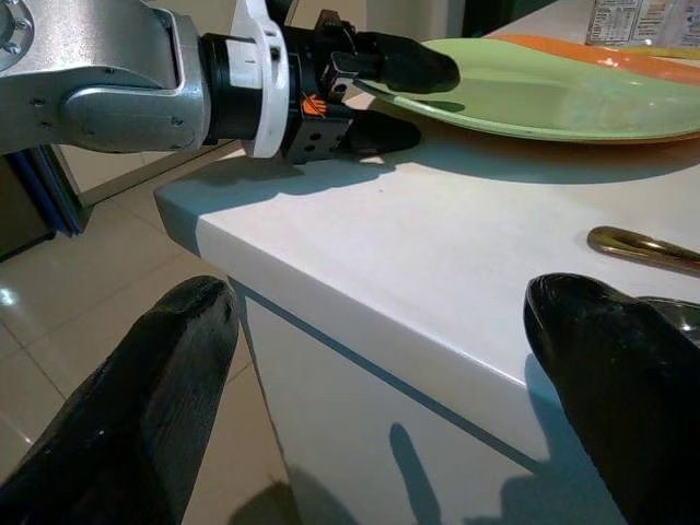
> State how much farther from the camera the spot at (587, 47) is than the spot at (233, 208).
~14.3 centimeters
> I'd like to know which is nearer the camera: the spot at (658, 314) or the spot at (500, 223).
The spot at (658, 314)
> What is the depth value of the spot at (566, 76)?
~33.9 centimeters
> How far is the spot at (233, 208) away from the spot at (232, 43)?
~7.6 centimeters
